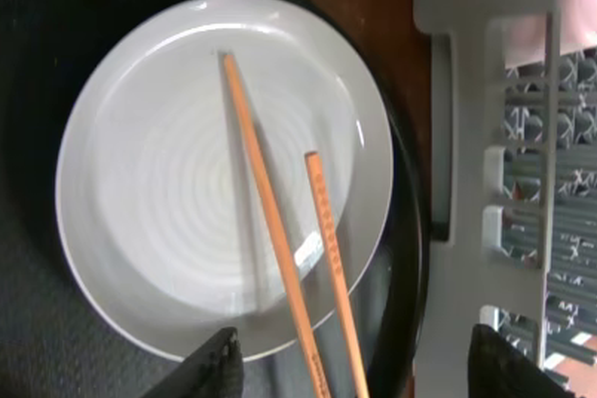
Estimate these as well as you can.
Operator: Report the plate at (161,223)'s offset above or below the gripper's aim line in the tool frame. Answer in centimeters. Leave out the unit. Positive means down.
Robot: 5.0
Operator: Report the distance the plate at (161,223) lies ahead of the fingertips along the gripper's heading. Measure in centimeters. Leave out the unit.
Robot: 13.0
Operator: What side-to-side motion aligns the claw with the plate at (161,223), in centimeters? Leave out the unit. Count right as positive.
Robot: -9.6
